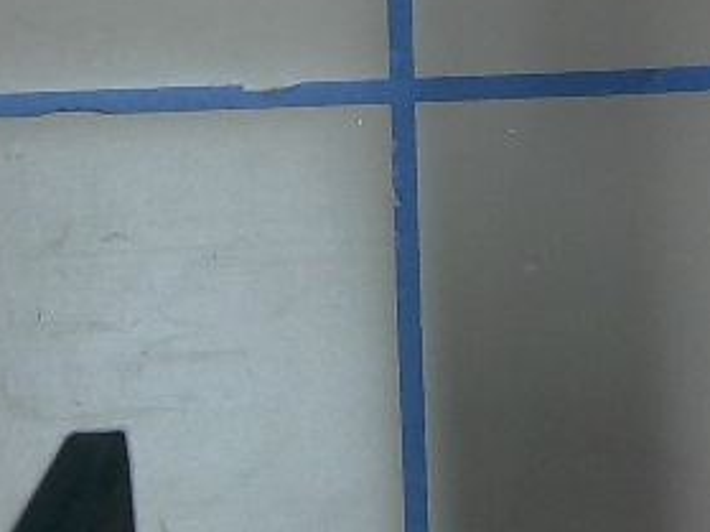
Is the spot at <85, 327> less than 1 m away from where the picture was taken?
Yes.
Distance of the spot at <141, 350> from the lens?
Roughly 0.491 m.
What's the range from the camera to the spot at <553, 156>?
Roughly 0.470 m.
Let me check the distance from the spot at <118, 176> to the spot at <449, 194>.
Roughly 0.132 m.
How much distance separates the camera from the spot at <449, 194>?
Roughly 0.475 m.
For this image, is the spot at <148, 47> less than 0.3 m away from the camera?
No.
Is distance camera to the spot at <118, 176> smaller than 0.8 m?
Yes.
